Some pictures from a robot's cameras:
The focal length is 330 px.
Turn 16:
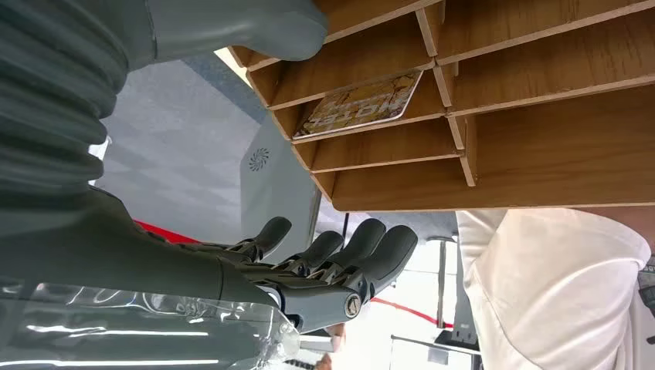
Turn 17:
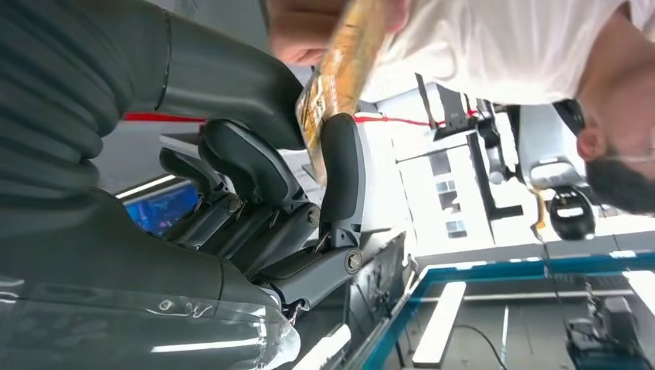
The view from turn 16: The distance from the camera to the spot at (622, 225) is 31.5 cm.
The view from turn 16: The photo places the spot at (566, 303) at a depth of 32.0 cm.
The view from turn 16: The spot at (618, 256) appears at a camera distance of 31.0 cm.
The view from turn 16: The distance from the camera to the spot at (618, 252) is 31.1 cm.
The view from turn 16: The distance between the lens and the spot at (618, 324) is 31.2 cm.
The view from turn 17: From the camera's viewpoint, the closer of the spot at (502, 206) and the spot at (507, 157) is the spot at (507, 157).
